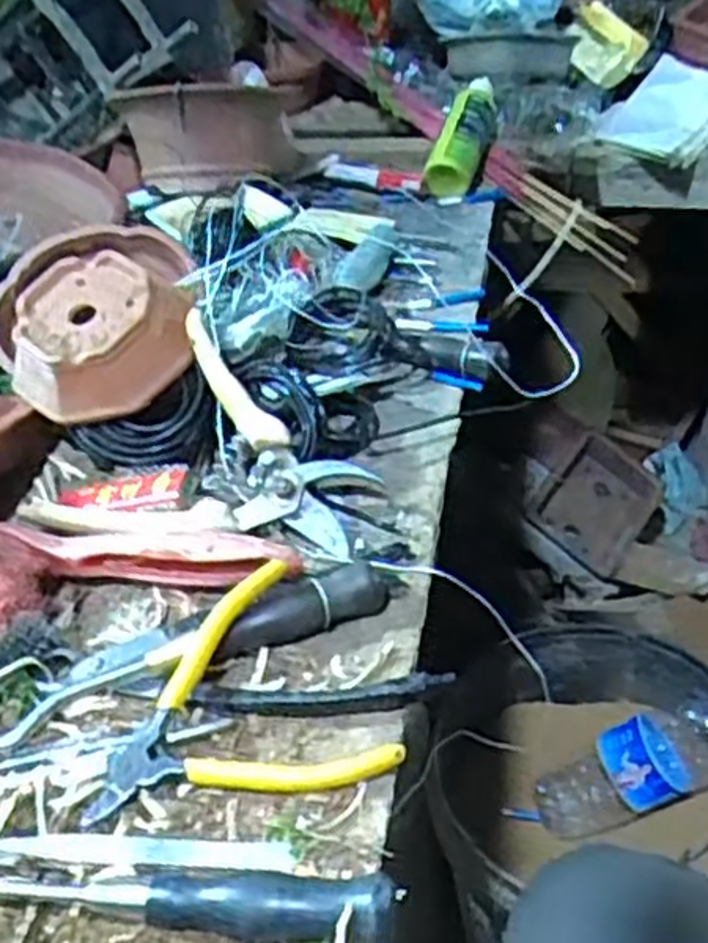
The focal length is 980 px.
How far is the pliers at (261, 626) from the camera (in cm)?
40.4
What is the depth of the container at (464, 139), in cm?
80.0
